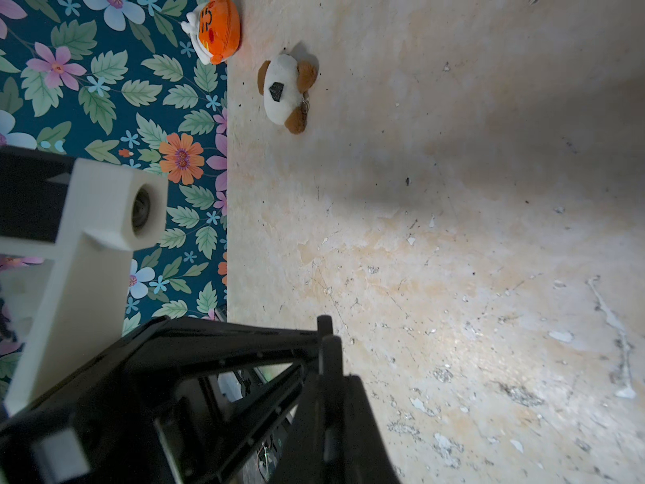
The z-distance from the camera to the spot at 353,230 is 0.276 m.
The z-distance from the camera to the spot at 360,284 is 0.274 m.
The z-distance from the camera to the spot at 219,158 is 0.636 m.
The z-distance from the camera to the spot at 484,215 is 0.176 m.
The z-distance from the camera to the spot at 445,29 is 0.187 m.
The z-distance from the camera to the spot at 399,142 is 0.225 m.
